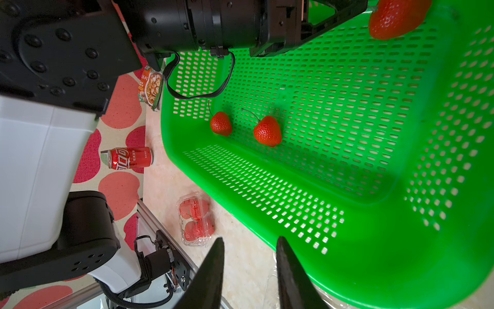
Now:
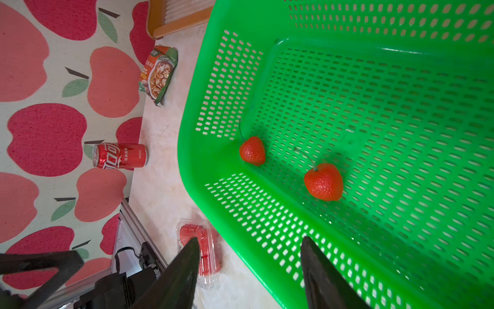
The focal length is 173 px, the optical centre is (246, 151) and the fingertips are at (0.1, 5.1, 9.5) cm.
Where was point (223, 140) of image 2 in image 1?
[199, 120]
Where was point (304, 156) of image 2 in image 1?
[257, 118]
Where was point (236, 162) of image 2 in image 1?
[211, 137]
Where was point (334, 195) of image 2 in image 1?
[276, 140]
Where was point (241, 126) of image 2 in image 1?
[213, 108]
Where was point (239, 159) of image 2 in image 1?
[212, 133]
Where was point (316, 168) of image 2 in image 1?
[260, 122]
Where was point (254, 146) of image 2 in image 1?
[219, 118]
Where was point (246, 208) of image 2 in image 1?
[223, 169]
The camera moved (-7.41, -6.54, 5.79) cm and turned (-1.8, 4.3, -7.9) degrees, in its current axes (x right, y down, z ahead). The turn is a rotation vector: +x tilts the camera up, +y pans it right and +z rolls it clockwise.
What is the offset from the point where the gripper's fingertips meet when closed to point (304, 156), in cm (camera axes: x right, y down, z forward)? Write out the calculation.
Same point in image 1: (257, 118)
Lens distortion: small
With the camera's turn undone = (257, 118) rotated by (1.8, -4.3, 7.9) degrees = (249, 113)
Disparity in x = 249 - 304 = -55 px
Pixels from centre = 249 - 246 = 3 px
Depth = (focal length * move right - pixels from centre * move ahead) / disparity = (173 * (-7.41) - 3 * 5.79) / (-55) = (-1281.93 - 17.37) / (-55) = -1299.3 / (-55) = 23.6 cm
Right of the camera = (x - centre x) * depth / focal length = (304 - 246) * 23.6 / 173 = 7.9 cm
Down from the camera = (y - centre y) * depth / focal length = (156 - 151) * 23.6 / 173 = 0.7 cm
From the fingertips = (right, down, depth) - fingertips = (7.9, 0.7, 23.6) - (0.1, 5.1, 9.5) = (7.8, -4.4, 14.1) cm
Between the fingers? no
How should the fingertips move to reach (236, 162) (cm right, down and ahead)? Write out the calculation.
Same point in image 1: (211, 137)
Lens distortion: small
With the camera's turn undone = (211, 137) rotated by (1.8, -4.3, 7.9) degrees = (200, 126)
Disparity in x = 200 - 236 = -36 px
Pixels from centre = 200 - 246 = -46 px
Depth = (focal length * move right - pixels from centre * move ahead) / disparity = (173 * (-7.41) - (-46) * 5.79) / (-36) = (-1281.93 - (-266.34)) / (-36) = -1015.59 / (-36) = 28.2 cm
Right of the camera = (x - centre x) * depth / focal length = (236 - 246) * 28.2 / 173 = -1.6 cm
Down from the camera = (y - centre y) * depth / focal length = (162 - 151) * 28.2 / 173 = 1.8 cm
From the fingertips = (right, down, depth) - fingertips = (-1.6, 1.8, 28.2) - (0.1, 5.1, 9.5) = (-1.7, -3.3, 18.7) cm
Between the fingers? no
